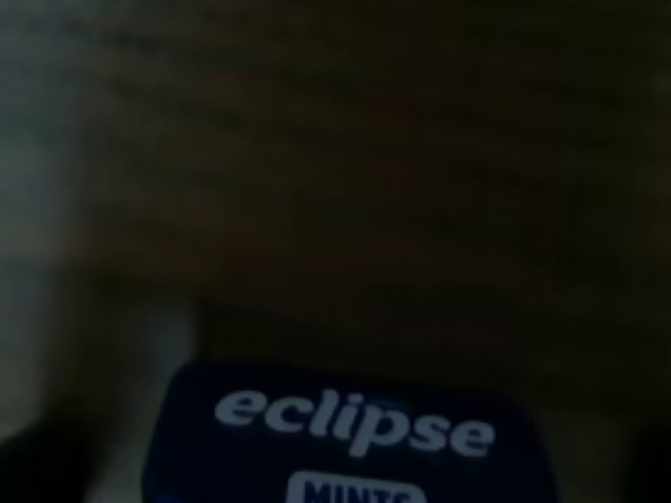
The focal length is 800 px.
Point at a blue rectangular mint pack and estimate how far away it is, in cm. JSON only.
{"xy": [352, 494], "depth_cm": 7.2}
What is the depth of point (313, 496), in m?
0.07
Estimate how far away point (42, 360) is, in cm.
8.8
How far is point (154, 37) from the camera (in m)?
0.07
